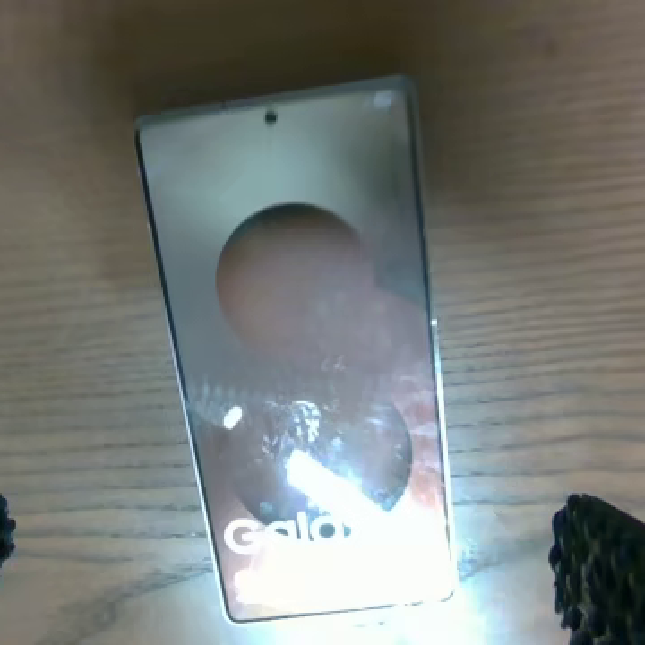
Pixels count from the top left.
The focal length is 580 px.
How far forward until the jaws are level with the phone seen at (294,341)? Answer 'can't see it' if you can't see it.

approximately 7 cm

